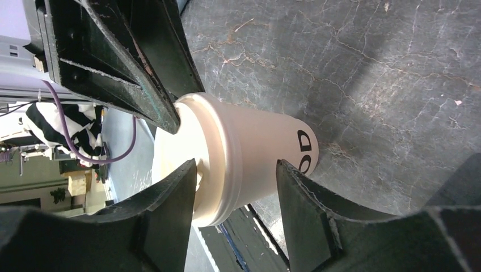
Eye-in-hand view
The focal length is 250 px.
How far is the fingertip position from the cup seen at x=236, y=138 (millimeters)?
I estimate 19 millimetres.
